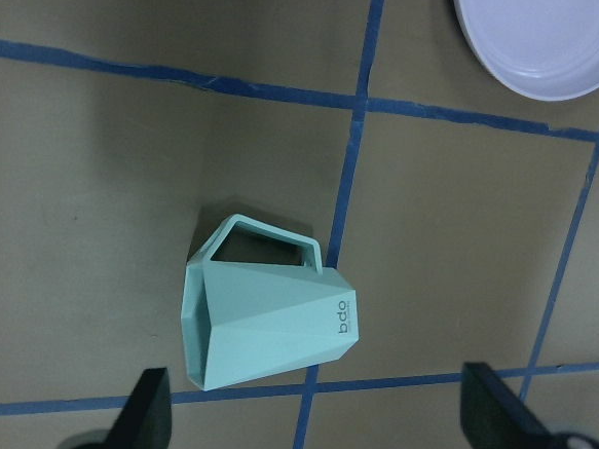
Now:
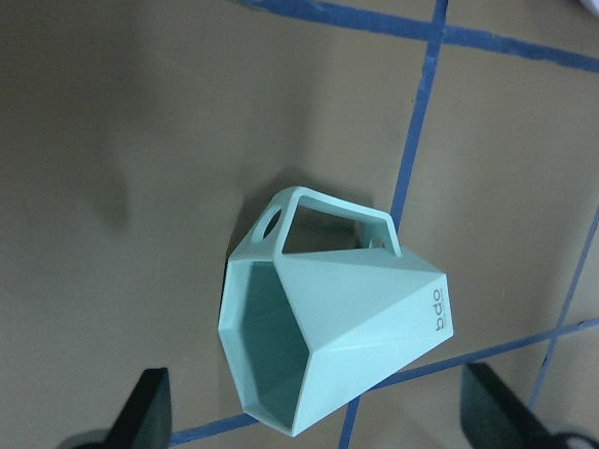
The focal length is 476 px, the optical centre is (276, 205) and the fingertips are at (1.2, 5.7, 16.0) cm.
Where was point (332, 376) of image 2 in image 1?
[234, 350]
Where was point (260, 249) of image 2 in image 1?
[201, 256]
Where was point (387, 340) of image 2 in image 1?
[286, 331]
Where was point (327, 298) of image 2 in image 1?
[239, 294]
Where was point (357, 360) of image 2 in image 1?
[259, 342]
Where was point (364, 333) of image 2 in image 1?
[264, 322]
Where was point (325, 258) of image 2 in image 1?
[244, 266]
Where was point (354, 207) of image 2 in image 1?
[284, 232]
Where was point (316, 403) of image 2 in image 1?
[222, 369]
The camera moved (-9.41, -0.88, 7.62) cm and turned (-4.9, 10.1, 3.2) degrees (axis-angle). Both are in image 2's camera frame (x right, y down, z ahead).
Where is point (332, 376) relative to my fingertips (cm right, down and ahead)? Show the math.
Match in image 1: (234, 350)
Lens distortion: small
Without the rotation = (234, 350) rotated by (4.9, -10.1, -3.2) degrees = (156, 315)
Parallax in x = 156 − 332 = -176 px
Pixels from centre = 156 − 276 = -120 px
Depth = (focal length × move right − pixels from centre × move ahead) / parallax = (476 × (-9.41) − (-120) × 7.62) / (-176) = (-4479.16 − (-914.4)) / (-176) = -3564.76 / (-176) = 20.3 cm
Right of the camera = (x − centre x) × depth / focal length = (332 − 276) × 20.3 / 476 = 2.4 cm
Down from the camera = (y − centre y) × depth / focal length = (376 − 205) × 20.3 / 476 = 7.3 cm
Offset = (right, down, depth) − fingertips = (2.4, 7.3, 20.3) − (1.2, 5.7, 16.0) = (1.2, 1.6, 4.3) cm
Between the fingers? no
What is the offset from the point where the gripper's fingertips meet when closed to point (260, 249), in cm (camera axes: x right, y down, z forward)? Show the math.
Match in image 1: (201, 256)
Lens distortion: small
Without the rotation = (201, 256) rotated by (4.9, -10.1, -3.2) degrees = (114, 223)
Parallax in x = 114 − 260 = -146 px
Pixels from centre = 114 − 276 = -162 px
Depth = (focal length × move right − pixels from centre × move ahead) / parallax = (476 × (-9.41) − (-162) × 7.62) / (-146) = (-4479.16 − (-1234.44)) / (-146) = -3244.72 / (-146) = 22.2 cm
Right of the camera = (x − centre x) × depth / focal length = (260 − 276) × 22.2 / 476 = -0.7 cm
Down from the camera = (y − centre y) × depth / focal length = (249 − 205) × 22.2 / 476 = 2.1 cm
Offset = (right, down, depth) − fingertips = (-0.7, 2.1, 22.2) − (1.2, 5.7, 16.0) = (-1.9, -3.6, 6.2) cm
Between the fingers? no
